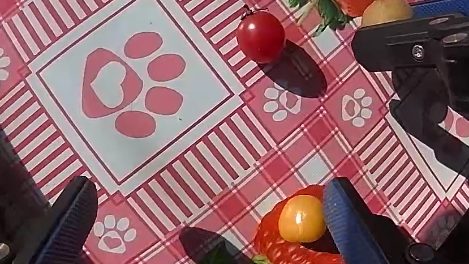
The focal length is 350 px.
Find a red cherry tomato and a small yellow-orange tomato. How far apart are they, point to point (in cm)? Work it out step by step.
Red cherry tomato: pixel (260, 33), depth ≈ 14.0 cm
Small yellow-orange tomato: pixel (301, 222), depth ≈ 14.1 cm
Difference in the image plane ≈ 8.3 cm
Depth difference = 14.1 - 14.0 = 0.1 cm
Total distance = √(difference in the image plane² + depth difference²) = √(8.3² + 0.1²) = 8.3 cm
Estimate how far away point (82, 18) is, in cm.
14.8
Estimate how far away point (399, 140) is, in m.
0.164
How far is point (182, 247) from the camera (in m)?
0.143
